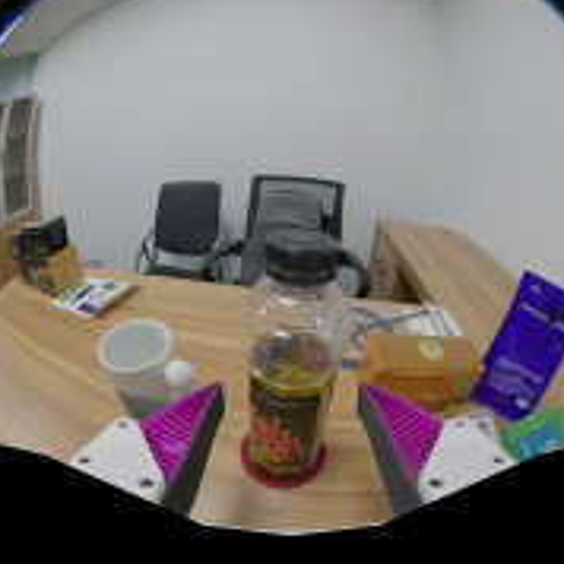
depth of the lidded jar seen at [293, 362]: 143 mm
depth reading for the spot at pixel [71, 381]: 290 mm
front-most of the spot at pixel [457, 112], the spot at pixel [68, 204]: The spot at pixel [457, 112]
